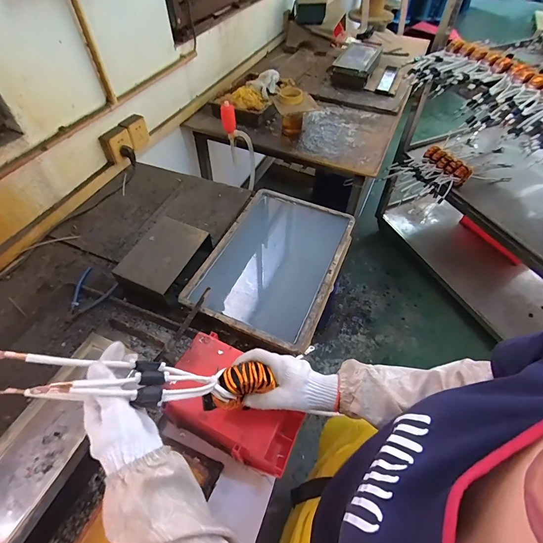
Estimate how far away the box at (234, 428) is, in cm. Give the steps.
Opposite edges: (176, 366), (296, 438)
Physical span ~ 24.2 cm
Apparent span = sqrt((296 - 176)**2 + (438 - 366)**2) = 140 px
Focal length ~ 320 px
Distance = focal length * physical span / apparent span = 320 * 24.2 / 140 = 55.3 cm
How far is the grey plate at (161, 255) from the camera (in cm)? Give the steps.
Opposite edges: (188, 224), (139, 295)
Physical span ~ 21.8 cm
Apparent span = sqrt((188 - 139)**2 + (295 - 224)**2) = 86 px
Distance = focal length * physical span / apparent span = 320 * 21.8 / 86 = 81.1 cm
